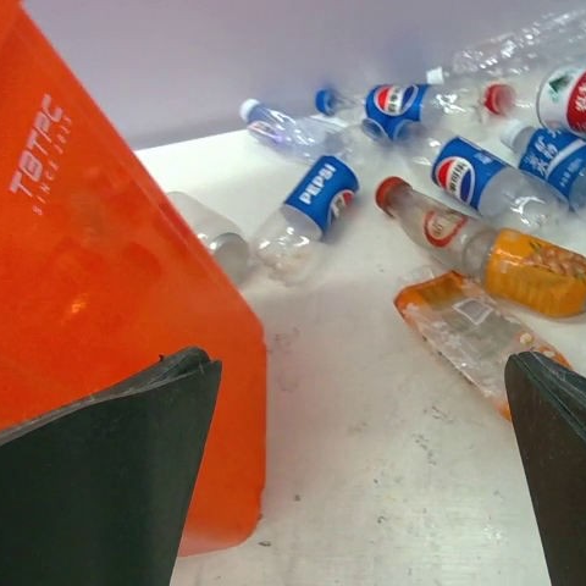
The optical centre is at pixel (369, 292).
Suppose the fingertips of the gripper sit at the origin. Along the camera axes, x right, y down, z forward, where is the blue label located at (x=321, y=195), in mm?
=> (-49, -122, 424)
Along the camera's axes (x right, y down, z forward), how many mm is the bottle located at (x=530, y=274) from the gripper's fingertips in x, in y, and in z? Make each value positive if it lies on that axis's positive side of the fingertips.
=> (140, -34, 303)
